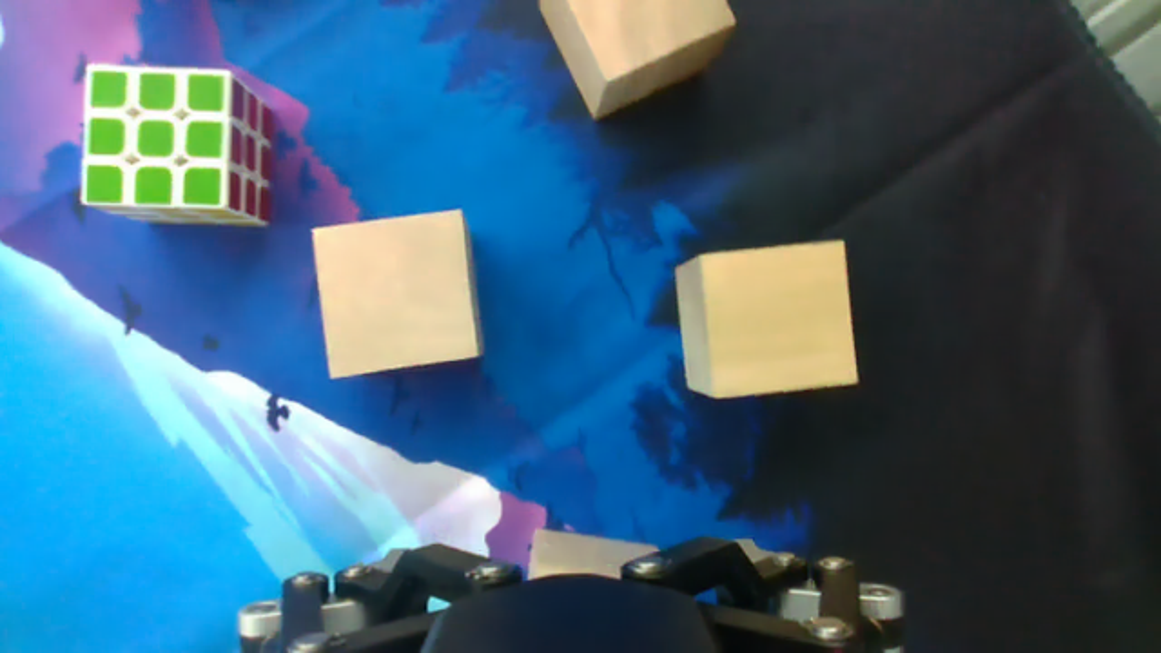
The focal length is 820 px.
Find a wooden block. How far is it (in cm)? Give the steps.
Position in the image: (396, 280)
Endpoints: (322, 303), (473, 282)
Size in the image = sqrt((473 - 322)^2 + (303 - 282)^2) = 152 px
Real size ≈ 5.8 cm
Depth = focal length * real size / size in the image = 820 * 5.8 / 152 = 31.3 cm
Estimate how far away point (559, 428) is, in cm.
38.2
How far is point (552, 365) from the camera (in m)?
0.38
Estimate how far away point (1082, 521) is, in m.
0.40
